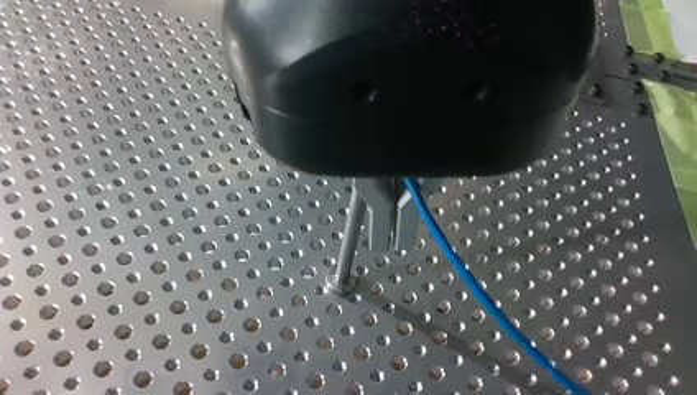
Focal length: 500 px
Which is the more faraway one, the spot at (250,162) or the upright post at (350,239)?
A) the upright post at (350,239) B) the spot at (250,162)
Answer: B
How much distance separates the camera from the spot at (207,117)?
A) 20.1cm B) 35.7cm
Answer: B
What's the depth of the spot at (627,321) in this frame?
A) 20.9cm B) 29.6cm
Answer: B
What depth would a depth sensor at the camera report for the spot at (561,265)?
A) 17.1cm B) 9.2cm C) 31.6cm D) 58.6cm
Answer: C
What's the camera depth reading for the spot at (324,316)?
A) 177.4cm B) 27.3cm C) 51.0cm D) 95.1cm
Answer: B
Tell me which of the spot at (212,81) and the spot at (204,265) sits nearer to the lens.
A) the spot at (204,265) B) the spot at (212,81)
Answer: A
